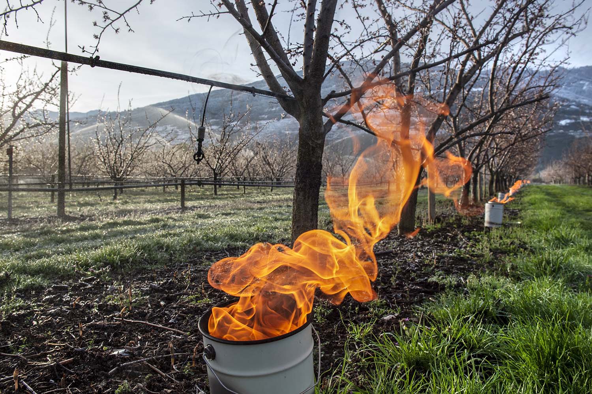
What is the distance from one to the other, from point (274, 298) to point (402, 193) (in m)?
6.43

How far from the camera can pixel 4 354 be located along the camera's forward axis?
254 cm

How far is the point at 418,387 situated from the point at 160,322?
2.35 m

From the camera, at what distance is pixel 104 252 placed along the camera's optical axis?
200 inches

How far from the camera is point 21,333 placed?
2.92 m

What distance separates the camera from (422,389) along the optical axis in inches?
86.5

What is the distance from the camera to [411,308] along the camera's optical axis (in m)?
3.40

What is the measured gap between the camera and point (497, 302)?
3.31m

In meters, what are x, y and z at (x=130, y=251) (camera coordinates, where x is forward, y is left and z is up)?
(5.21, 2.62, -0.86)

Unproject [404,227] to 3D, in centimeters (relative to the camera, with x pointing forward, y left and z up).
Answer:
(771, -254, -71)

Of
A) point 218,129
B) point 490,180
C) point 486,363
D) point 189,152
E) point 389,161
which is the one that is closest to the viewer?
point 486,363

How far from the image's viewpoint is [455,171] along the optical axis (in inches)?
732

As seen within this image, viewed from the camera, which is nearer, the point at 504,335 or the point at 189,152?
the point at 504,335

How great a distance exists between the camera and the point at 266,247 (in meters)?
4.46

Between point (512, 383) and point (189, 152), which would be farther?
point (189, 152)

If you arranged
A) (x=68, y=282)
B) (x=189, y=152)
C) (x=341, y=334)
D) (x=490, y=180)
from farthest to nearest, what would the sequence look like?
(x=189, y=152)
(x=490, y=180)
(x=68, y=282)
(x=341, y=334)

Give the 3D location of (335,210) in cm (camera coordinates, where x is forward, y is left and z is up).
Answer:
(1242, -150, -51)

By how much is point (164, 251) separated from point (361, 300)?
3648mm

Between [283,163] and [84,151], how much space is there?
2223cm

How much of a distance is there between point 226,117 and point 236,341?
1808 cm

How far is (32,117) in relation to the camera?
10.1m

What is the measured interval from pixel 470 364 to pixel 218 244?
4.67 m

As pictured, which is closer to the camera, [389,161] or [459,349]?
[459,349]
